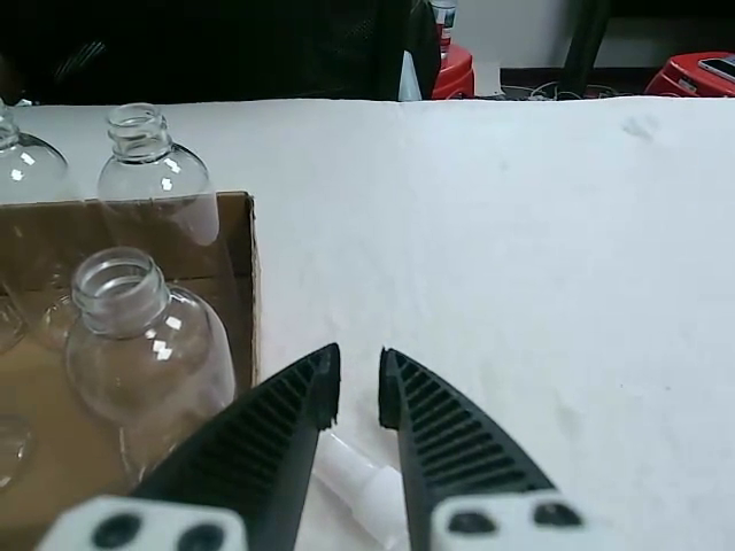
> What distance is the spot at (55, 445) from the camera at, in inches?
8.7 inches
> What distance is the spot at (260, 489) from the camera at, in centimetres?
8.4 centimetres
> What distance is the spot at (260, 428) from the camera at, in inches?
4.0 inches
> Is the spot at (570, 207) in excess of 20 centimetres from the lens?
Yes
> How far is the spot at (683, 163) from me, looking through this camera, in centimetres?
40.5 centimetres
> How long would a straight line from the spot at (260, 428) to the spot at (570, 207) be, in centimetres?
31.1 centimetres
